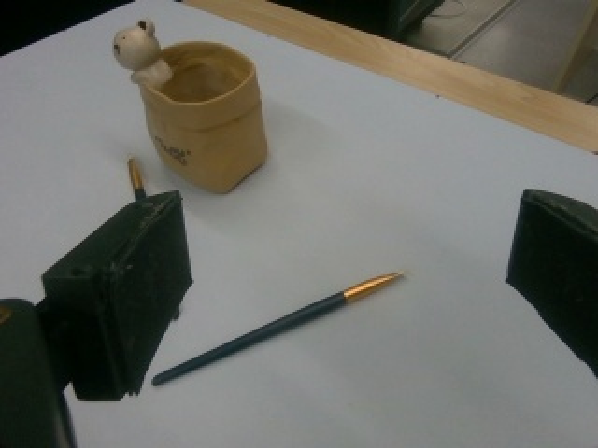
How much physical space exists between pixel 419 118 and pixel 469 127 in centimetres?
4.2

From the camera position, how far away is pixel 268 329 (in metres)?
0.223

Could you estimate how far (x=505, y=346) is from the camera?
0.211 m

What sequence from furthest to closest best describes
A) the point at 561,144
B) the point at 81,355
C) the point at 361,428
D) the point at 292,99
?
the point at 292,99, the point at 561,144, the point at 361,428, the point at 81,355

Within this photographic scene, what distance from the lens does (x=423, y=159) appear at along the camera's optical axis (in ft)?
1.007

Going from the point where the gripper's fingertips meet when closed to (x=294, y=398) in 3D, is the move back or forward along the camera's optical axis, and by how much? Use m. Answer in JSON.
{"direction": "forward", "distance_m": 0.091}

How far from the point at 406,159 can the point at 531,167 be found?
9.3cm

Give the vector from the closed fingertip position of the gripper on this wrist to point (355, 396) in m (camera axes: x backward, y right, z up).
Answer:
(-0.089, 0.014, -0.080)

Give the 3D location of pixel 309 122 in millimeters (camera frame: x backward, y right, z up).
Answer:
(-343, 9, 86)

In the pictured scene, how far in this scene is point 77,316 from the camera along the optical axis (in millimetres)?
68

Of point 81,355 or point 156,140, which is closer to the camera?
point 81,355

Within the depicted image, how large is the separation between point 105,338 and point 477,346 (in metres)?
0.197

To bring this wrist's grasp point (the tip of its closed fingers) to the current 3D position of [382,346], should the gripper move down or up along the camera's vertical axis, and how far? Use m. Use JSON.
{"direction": "down", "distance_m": 0.059}

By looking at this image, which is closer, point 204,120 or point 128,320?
point 128,320

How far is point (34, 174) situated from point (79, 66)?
0.160m

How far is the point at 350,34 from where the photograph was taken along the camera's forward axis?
1.562ft

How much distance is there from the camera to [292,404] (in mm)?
201

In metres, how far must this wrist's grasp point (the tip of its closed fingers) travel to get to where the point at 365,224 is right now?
0.161

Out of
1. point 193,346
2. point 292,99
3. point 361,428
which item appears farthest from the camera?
point 292,99

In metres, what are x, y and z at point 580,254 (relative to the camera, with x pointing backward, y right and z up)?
(-0.075, 0.054, -0.006)

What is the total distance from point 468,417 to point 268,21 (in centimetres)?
48.1

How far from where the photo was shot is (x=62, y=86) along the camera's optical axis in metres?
0.398

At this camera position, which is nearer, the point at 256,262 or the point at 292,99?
the point at 256,262

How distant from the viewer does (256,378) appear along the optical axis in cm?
21.1

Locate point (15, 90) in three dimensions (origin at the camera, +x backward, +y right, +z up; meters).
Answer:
(-0.397, -0.267, 0.127)

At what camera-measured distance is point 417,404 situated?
0.644 feet

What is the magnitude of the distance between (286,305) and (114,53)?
0.179 meters
